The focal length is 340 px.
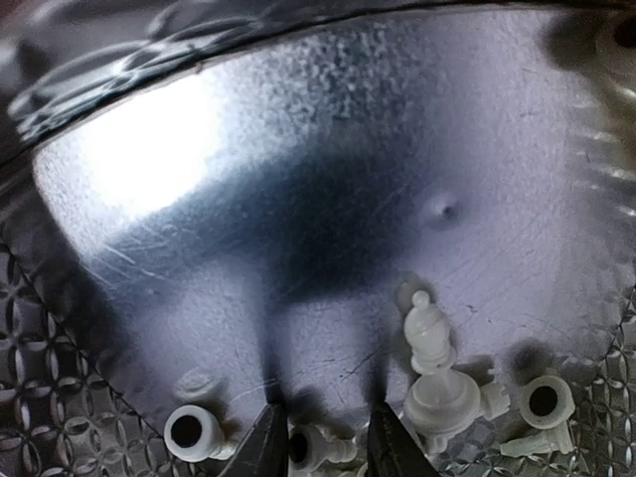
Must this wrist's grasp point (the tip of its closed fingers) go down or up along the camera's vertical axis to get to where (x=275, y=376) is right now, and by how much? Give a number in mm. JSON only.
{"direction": "up", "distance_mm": 18}

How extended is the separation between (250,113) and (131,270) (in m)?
0.04

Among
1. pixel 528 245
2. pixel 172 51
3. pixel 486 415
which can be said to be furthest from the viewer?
pixel 486 415

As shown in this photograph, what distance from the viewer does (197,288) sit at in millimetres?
68

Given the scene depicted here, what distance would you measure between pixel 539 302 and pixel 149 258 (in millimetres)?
93

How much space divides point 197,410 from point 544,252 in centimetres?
10.3

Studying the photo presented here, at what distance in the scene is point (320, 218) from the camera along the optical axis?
0.198ft

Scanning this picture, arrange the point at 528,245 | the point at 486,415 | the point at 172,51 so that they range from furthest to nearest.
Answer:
the point at 486,415
the point at 528,245
the point at 172,51

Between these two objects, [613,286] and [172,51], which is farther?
[613,286]

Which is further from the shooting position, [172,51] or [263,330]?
[263,330]

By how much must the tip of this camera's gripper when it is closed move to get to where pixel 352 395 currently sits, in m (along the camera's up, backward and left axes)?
(0.010, 0.006, -0.006)

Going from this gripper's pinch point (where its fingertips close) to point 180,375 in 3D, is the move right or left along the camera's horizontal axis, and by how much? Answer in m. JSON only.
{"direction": "left", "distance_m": 0.041}

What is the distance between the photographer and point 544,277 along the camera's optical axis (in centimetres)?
7.0

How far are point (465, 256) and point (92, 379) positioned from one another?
0.359 feet

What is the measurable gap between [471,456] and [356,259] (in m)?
0.12

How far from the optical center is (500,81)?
4.8cm

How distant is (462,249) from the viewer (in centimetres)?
6.5

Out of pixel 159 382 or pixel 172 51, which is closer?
pixel 172 51

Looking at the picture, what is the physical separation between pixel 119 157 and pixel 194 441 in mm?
78

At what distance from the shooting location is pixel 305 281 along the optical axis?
6.7cm

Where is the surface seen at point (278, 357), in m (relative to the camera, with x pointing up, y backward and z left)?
(-0.030, -0.078, 0.011)

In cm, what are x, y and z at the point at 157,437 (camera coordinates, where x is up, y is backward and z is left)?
(-7.6, -10.0, 6.2)

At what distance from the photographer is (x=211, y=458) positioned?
0.11 m

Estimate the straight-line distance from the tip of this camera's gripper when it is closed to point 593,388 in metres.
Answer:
0.11

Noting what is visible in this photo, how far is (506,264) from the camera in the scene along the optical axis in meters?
0.07

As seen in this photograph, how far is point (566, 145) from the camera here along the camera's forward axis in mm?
53

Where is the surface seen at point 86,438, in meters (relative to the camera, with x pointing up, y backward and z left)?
(-0.059, -0.069, 0.069)
